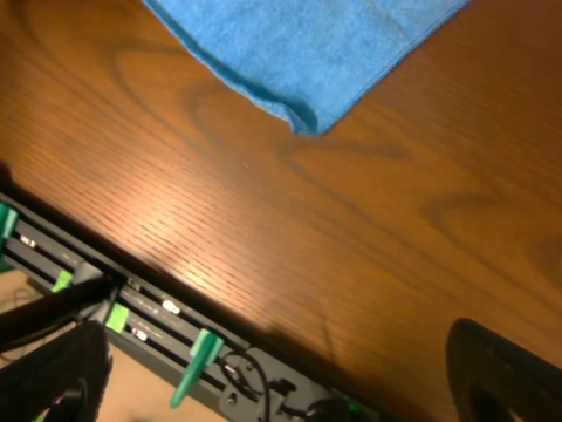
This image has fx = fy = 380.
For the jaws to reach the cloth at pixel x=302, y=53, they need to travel two centimetres to the right, six centimetres up and twenty-eight centimetres forward.
